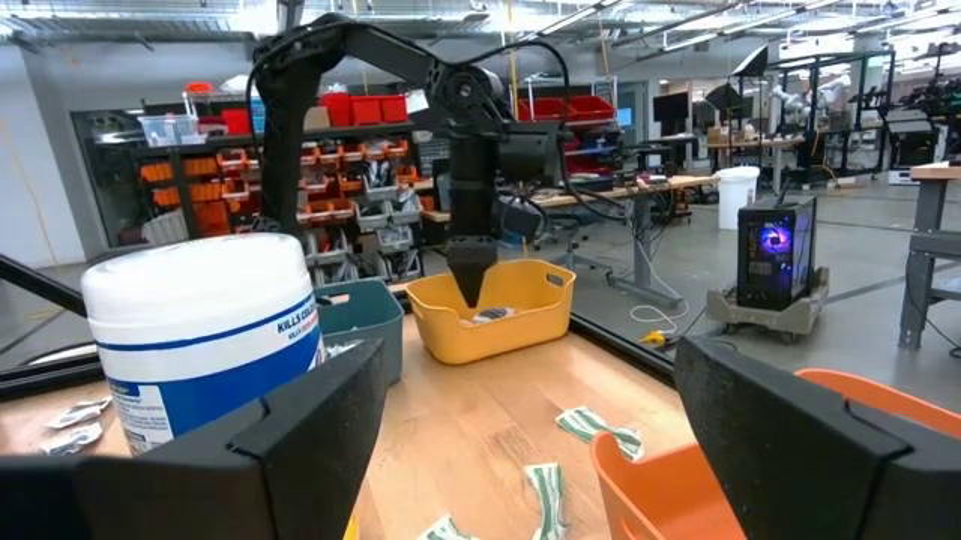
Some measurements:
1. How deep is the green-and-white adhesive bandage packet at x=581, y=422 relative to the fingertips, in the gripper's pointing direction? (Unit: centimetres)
26.6 cm.
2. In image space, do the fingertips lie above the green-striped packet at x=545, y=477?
Yes.
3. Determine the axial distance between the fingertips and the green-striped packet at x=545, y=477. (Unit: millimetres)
197 mm.
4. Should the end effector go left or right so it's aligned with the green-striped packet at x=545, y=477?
Right.
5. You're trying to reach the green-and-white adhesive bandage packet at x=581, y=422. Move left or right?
Right.
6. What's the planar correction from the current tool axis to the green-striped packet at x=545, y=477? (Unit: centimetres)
Right 3.7 cm, down 22.2 cm.
